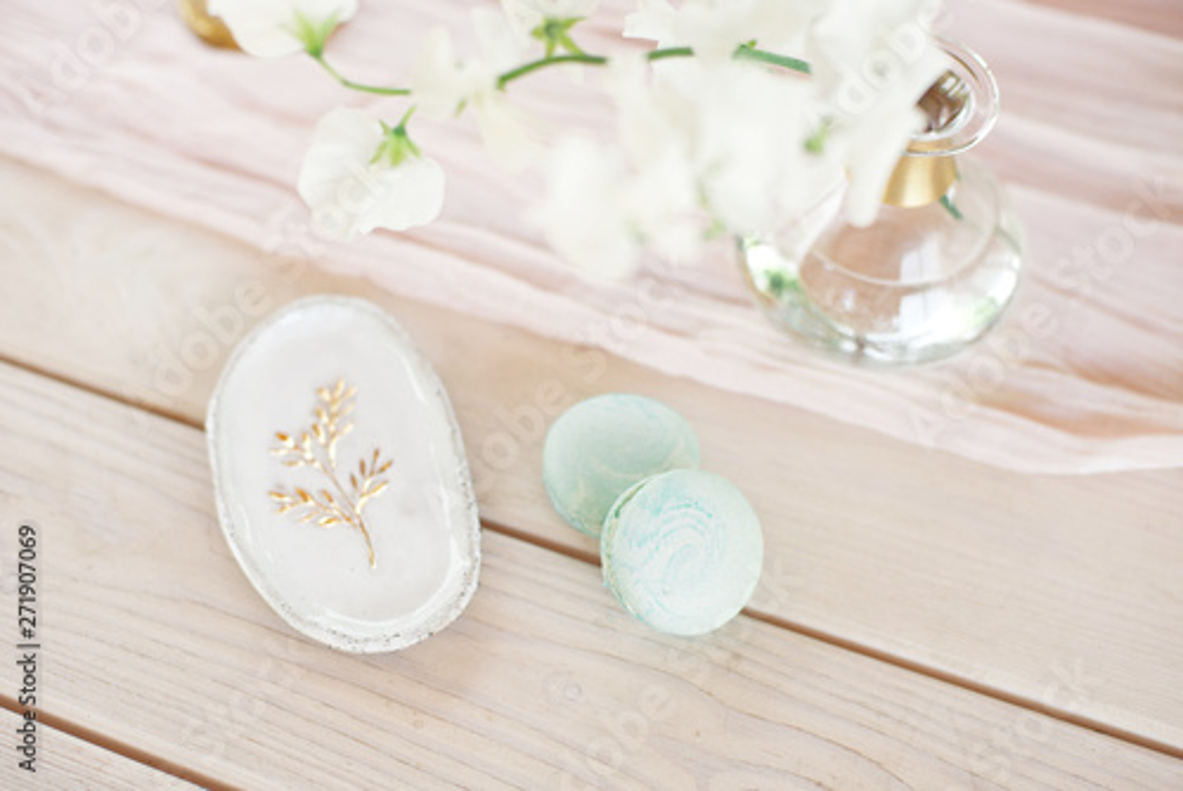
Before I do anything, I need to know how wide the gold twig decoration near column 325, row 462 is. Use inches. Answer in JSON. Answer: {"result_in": 1.4}
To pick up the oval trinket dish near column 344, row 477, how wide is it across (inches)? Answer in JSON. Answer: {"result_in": 2.9}
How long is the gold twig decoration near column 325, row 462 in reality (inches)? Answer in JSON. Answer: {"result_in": 2.1}
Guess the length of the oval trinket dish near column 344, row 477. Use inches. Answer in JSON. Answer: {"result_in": 4.1}
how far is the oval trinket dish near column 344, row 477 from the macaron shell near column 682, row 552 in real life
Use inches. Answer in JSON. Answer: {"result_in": 4.1}
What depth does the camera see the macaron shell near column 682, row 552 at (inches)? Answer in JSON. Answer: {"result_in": 16.2}
